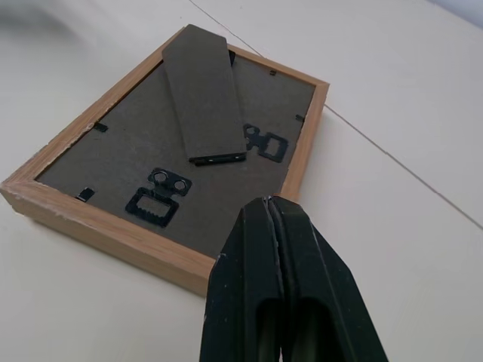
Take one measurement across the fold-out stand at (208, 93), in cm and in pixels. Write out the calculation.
Actual size ≈ 4.2 cm
Edge pixels: (172, 101), (236, 88)
Size in pixels = sqrt((236 - 172)^2 + (101 - 88)^2) = 65 px
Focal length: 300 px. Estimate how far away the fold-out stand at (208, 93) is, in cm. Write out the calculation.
Distance = focal length * actual size / size in pixels = 300 * 4.2 / 65 = 19.4 cm
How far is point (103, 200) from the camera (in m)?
0.131
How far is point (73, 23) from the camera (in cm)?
22.8
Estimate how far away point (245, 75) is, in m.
0.212
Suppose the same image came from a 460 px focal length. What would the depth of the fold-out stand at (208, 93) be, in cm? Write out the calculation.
Distance = focal length * actual size / size in pixels = 460 * 4.2 / 65 = 29.7 cm
